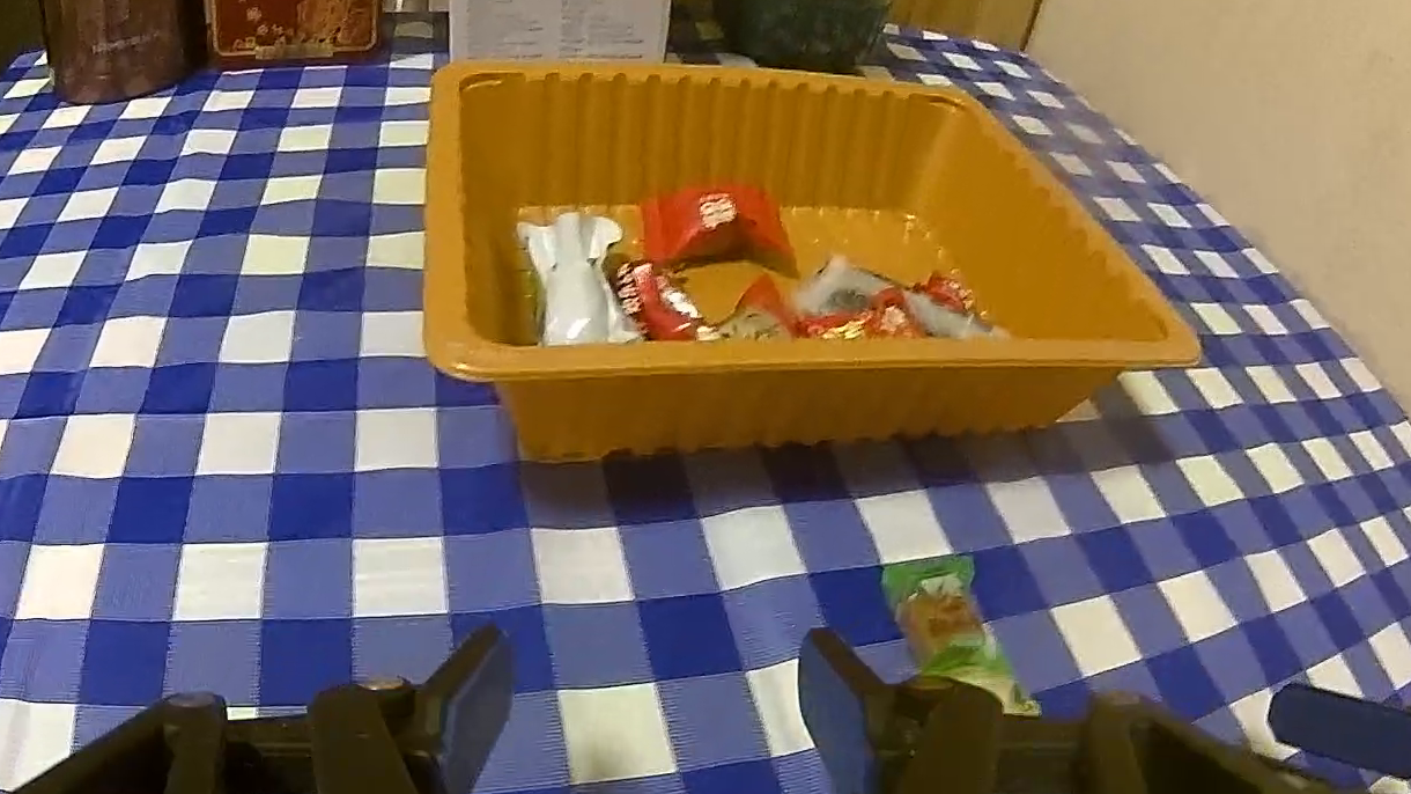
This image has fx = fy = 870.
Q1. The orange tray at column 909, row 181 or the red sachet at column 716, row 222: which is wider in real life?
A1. orange tray

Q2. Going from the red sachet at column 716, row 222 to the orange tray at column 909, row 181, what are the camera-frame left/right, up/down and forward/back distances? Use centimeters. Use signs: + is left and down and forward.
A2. -10.6, -4.2, 6.5

